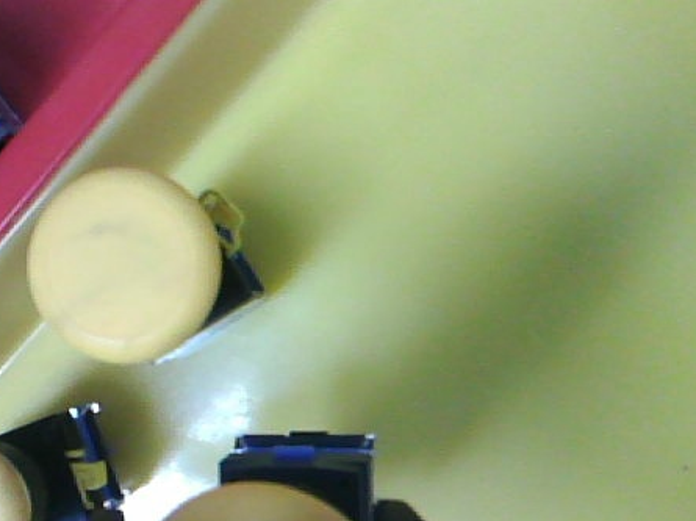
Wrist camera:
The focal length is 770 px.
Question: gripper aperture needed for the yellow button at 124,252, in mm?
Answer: 38

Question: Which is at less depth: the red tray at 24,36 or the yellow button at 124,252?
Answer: yellow button

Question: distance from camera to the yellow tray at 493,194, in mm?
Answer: 214

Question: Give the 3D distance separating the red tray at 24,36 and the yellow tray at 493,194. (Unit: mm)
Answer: 143

